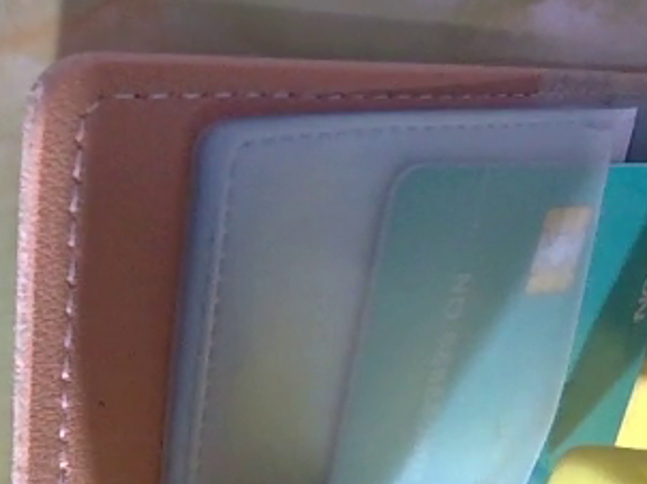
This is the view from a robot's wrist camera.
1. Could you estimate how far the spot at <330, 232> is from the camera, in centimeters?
8.0 centimeters.
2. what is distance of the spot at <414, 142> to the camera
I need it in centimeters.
8.2 centimeters.
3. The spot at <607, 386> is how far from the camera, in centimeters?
11.8 centimeters.
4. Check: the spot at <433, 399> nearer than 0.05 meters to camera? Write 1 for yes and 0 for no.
0
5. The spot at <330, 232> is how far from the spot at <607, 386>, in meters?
0.059 meters.
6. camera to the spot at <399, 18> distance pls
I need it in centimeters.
8.7 centimeters.
